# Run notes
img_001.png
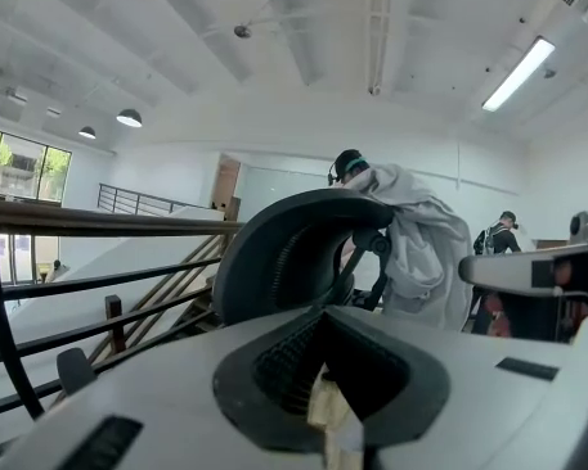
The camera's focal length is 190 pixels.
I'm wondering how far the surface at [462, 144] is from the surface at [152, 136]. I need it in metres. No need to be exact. 7.1m
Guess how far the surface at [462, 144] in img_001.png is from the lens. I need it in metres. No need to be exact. 2.2m
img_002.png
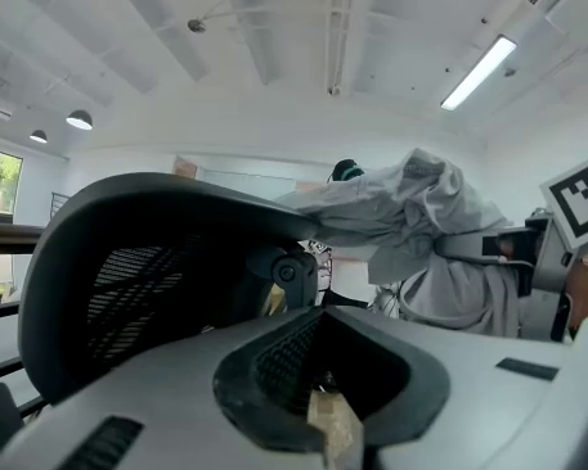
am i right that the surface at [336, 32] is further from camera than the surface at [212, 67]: no
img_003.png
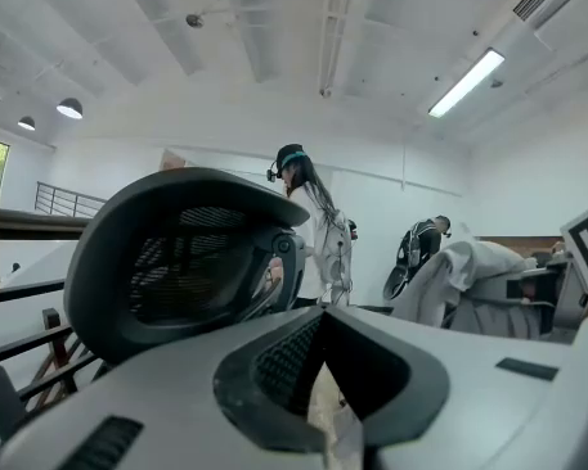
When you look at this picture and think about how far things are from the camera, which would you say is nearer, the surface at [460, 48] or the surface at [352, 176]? the surface at [460, 48]
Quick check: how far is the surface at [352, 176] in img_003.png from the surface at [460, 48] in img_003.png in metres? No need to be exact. 2.4m
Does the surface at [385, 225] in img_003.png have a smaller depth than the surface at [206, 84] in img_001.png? yes
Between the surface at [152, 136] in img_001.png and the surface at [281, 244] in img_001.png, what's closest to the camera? the surface at [281, 244] in img_001.png
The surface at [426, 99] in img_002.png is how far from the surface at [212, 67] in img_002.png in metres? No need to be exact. 3.8m
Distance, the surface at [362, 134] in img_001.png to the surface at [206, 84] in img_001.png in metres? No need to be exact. 3.8m
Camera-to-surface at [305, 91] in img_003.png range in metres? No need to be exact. 2.8m
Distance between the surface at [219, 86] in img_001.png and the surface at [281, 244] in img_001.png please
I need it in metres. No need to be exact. 5.1m
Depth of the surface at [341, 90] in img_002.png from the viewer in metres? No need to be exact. 2.5m
